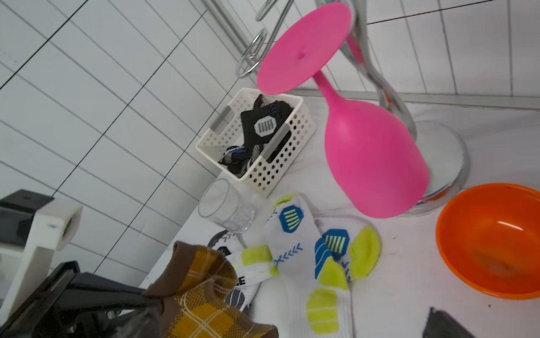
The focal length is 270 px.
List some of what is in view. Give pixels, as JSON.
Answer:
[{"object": "clear tumbler", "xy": [225, 204]}]

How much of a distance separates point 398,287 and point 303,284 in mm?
132

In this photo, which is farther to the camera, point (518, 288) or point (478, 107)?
point (478, 107)

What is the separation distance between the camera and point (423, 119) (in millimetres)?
450

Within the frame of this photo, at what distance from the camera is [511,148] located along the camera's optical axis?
1.112 feet

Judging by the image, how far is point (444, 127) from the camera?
1.292 feet

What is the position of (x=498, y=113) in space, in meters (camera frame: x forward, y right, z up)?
(0.375, 0.335, 0.076)

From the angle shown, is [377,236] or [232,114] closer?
[377,236]

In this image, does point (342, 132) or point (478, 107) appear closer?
point (342, 132)

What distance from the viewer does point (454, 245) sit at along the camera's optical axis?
290 millimetres

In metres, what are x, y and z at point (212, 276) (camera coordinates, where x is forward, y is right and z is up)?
(0.293, -0.059, -0.107)

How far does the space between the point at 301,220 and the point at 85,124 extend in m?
0.513

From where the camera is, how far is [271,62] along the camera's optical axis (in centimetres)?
20.5

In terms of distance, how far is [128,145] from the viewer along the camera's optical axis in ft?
2.249

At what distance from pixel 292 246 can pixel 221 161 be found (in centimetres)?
34.2

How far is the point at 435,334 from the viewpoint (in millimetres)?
85

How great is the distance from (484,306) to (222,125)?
679 millimetres

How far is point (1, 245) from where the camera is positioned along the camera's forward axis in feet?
0.701
